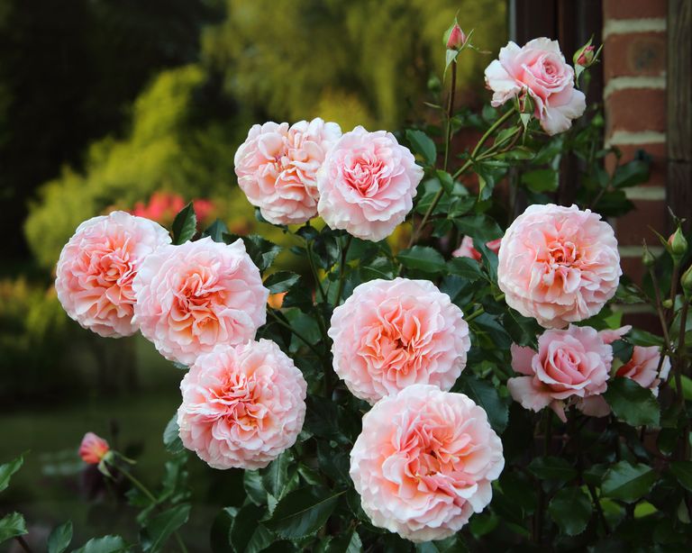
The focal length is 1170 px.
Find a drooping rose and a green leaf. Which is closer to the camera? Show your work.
Drooping rose: pixel (425, 462), depth ≈ 65.8 cm
Green leaf: pixel (303, 512), depth ≈ 75.1 cm
Compare the depths: 65.8 < 75.1
Closer: drooping rose
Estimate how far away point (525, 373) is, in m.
0.807
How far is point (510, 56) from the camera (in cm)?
79.0
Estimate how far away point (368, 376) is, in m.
0.698
